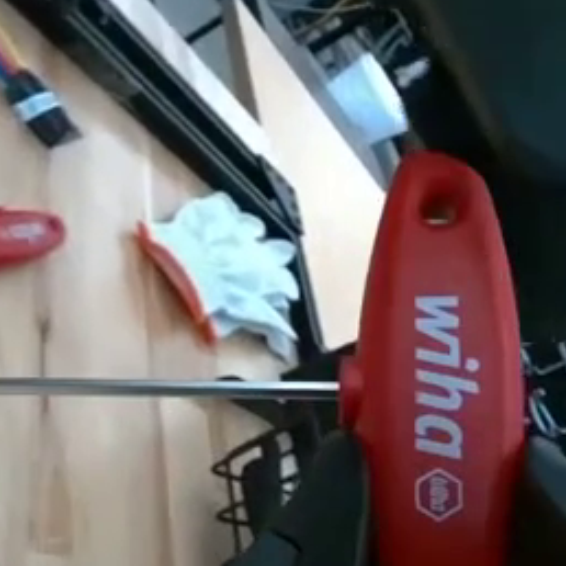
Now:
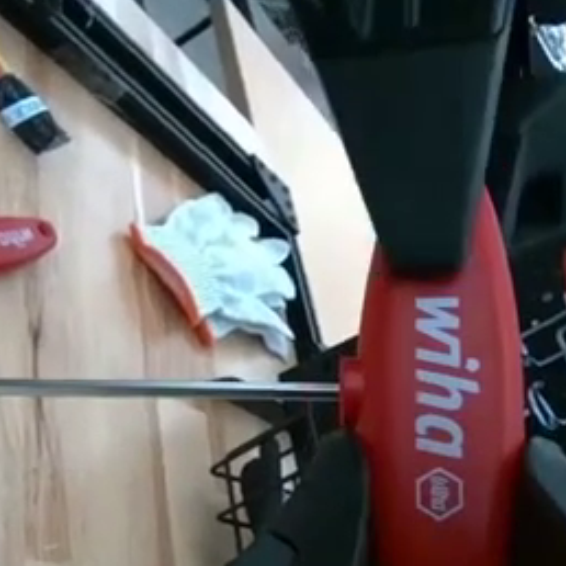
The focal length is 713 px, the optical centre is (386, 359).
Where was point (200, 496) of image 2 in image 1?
[201, 495]
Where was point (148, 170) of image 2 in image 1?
[157, 168]
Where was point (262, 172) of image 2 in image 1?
[268, 172]
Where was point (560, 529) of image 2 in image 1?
on the gripper
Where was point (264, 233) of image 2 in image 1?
[269, 234]
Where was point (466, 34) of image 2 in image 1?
moved
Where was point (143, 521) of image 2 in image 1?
[144, 517]
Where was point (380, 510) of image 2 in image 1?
on the gripper
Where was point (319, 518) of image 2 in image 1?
on the gripper
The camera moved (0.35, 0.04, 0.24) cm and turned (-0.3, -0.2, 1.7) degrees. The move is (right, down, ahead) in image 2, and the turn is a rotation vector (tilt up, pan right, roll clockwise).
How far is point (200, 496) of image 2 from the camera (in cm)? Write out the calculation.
In image 1: (201, 495)
Lens distortion: small
With the camera's turn undone = (201, 495) rotated by (0.3, 0.2, -1.7) degrees = (208, 496)
Disparity in x = 208 − 200 = 8 px, too small to triangulate
Depth by eye ≈ 39.5 cm
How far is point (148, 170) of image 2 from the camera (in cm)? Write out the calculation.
In image 1: (157, 168)
Lens distortion: small
With the camera's turn undone = (157, 168) rotated by (0.3, 0.2, -1.7) degrees = (154, 171)
Disparity in x = 154 − 148 = 6 px, too small to triangulate
Depth by eye ≈ 50.6 cm
